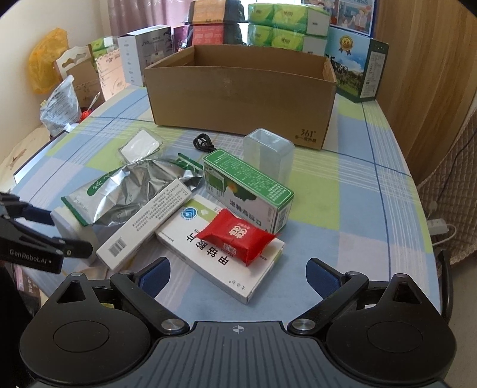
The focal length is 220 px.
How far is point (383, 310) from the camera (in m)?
0.056
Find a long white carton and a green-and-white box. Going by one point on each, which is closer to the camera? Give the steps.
Long white carton: pixel (123, 244), depth: about 20.1 cm
Green-and-white box: pixel (262, 201), depth: about 22.5 cm
Compare the depths: 20.1 < 22.5
Closer to the camera: long white carton
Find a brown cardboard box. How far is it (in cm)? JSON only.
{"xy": [222, 88], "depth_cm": 32.7}
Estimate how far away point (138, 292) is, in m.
0.072
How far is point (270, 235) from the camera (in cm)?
20.4
